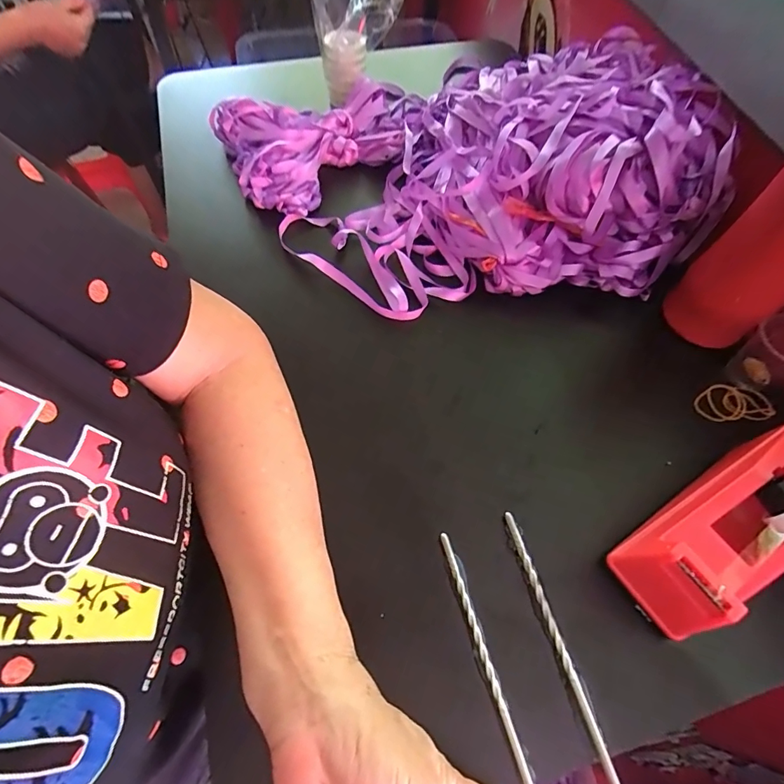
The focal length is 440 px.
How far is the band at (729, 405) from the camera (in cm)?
36.8
